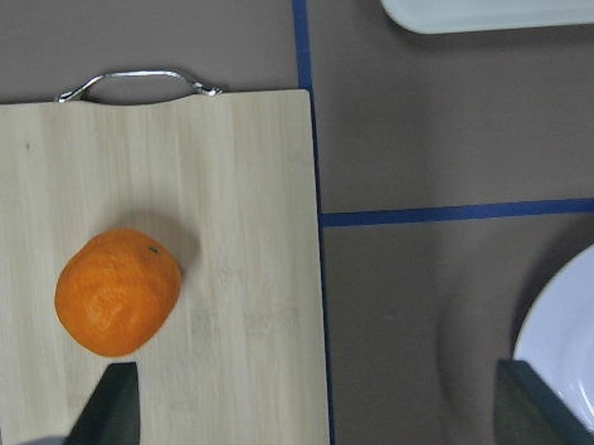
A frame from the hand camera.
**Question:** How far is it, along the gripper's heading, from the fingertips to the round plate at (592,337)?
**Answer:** 19.2 centimeters

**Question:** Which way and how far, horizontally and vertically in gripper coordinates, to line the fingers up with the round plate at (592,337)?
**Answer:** right by 18.9 centimeters, down by 6.9 centimeters

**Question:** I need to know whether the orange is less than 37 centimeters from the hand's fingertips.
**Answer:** yes

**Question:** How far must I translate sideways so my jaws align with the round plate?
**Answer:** right by 18.9 centimeters

